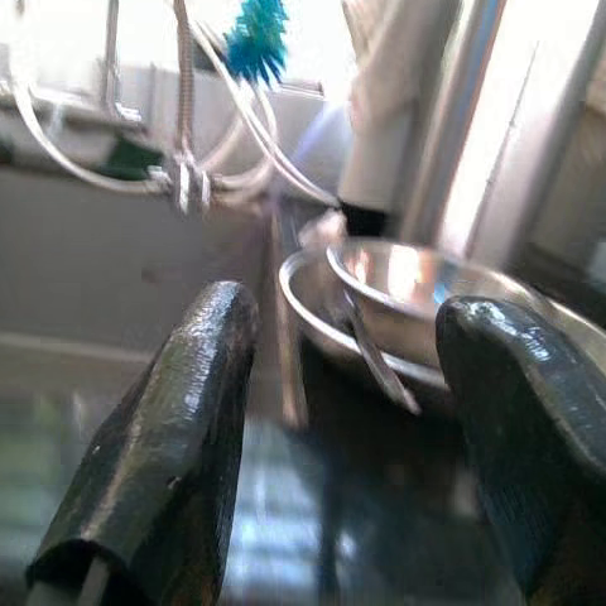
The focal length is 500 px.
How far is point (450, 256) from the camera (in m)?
0.338
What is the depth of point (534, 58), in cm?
35.2
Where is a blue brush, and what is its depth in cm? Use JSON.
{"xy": [255, 47], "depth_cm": 44.2}
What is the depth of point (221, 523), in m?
0.065
